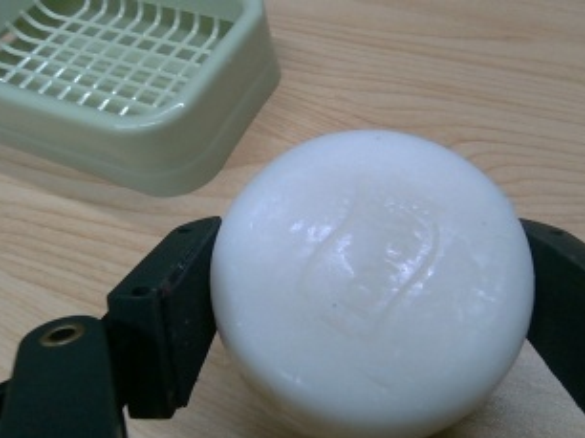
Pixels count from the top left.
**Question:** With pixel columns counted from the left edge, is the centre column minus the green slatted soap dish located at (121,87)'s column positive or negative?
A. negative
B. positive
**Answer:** B

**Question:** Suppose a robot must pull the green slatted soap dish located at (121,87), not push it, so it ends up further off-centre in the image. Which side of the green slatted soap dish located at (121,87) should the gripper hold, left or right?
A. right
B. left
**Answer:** B

